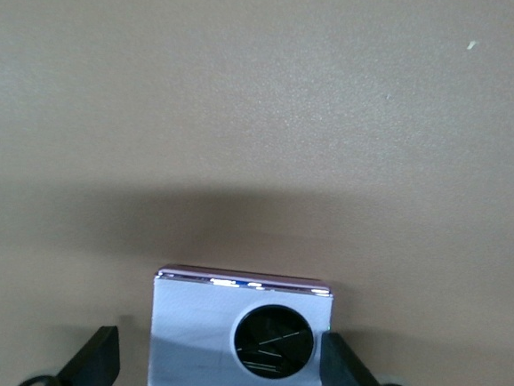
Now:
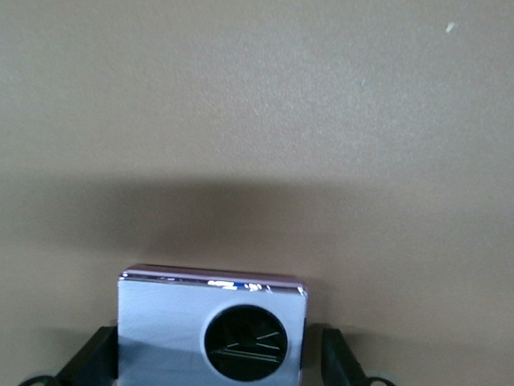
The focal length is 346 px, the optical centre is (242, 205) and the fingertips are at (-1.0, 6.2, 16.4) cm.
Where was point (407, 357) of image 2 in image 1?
[428, 358]
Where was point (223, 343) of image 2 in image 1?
[252, 341]
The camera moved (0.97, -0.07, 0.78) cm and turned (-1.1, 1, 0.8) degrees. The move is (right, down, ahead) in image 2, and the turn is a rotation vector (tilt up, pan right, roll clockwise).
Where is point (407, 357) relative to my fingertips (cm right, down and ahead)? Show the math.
Match in image 1: (428, 358)
Lens distortion: small
Corrected for the turn = (428, 358) rotated by (1.1, -1, -0.8) degrees = (421, 346)
Parallax in x = 421 - 407 = 14 px
Pixels from centre = 421 - 242 = 179 px
Depth = (focal length * move right - pixels from centre * move ahead) / parallax = (346 * 0.97 - 179 * 0.78) / 14 = (335.62 - 139.62) / 14 = 196 / 14 = 14.0 cm
Right of the camera = (x - centre x) * depth / focal length = (407 - 242) * 14.0 / 346 = 6.7 cm
Down from the camera = (y - centre y) * depth / focal length = (357 - 205) * 14.0 / 346 = 6.2 cm
From the fingertips = (right, down, depth) - fingertips = (6.7, 6.2, 14.0) - (-1.0, 6.2, 16.4) = (7.7, 0.0, -2.4) cm
Between the fingers? no
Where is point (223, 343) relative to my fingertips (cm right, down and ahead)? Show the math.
Match in image 1: (252, 341)
Lens distortion: small
Corrected for the turn = (252, 341) rotated by (1.1, -1, -0.8) degrees = (248, 333)
Parallax in x = 248 - 223 = 25 px
Pixels from centre = 248 - 242 = 6 px
Depth = (focal length * move right - pixels from centre * move ahead) / parallax = (346 * 0.97 - 6 * 0.78) / 25 = (335.62 - 4.68) / 25 = 330.94 / 25 = 13.2 cm
Right of the camera = (x - centre x) * depth / focal length = (223 - 242) * 13.2 / 346 = -0.7 cm
Down from the camera = (y - centre y) * depth / focal length = (343 - 205) * 13.2 / 346 = 5.3 cm
From the fingertips = (right, down, depth) - fingertips = (-0.7, 5.3, 13.2) - (-1.0, 6.2, 16.4) = (0.3, -0.9, -3.2) cm
Between the fingers? maybe
